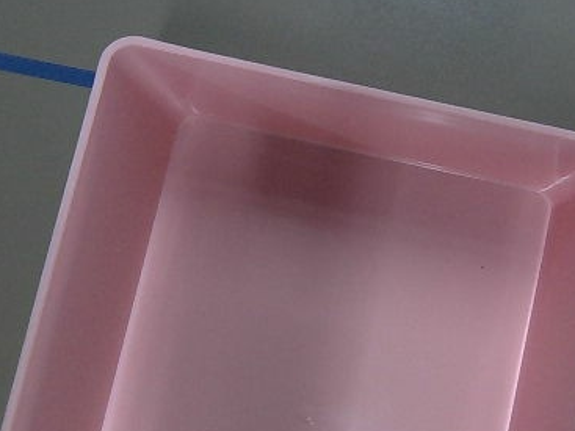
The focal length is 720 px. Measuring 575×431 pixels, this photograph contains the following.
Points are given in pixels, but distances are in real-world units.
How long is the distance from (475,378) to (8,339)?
0.873ft

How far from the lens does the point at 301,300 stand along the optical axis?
41.5 centimetres

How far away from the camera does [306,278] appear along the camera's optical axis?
1.365ft

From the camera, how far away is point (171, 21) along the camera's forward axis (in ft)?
1.45

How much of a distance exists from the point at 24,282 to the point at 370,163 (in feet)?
0.69

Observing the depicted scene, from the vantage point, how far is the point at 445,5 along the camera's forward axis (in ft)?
1.40

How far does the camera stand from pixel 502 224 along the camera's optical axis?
1.335ft

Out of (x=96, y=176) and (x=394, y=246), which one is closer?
(x=96, y=176)

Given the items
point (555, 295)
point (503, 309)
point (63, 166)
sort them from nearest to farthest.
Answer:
1. point (555, 295)
2. point (503, 309)
3. point (63, 166)

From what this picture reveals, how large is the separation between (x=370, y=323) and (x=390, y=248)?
0.04 meters

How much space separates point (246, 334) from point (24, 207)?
0.490ft

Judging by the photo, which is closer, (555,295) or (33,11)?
(555,295)

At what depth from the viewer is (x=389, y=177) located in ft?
1.37

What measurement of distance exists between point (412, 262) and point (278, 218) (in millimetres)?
82

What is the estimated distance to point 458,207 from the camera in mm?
411

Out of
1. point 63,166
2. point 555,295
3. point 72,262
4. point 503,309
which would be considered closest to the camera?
point 72,262

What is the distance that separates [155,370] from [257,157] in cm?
13.4

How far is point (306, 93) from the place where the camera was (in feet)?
1.13

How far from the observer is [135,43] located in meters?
0.33

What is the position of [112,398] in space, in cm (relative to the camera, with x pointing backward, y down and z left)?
(-42.1, 10.3, 9.8)

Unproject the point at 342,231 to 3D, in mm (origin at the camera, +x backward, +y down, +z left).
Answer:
(-416, 9, -32)

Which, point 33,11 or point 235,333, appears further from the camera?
point 33,11

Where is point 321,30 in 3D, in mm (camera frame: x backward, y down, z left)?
(-432, -110, -21)
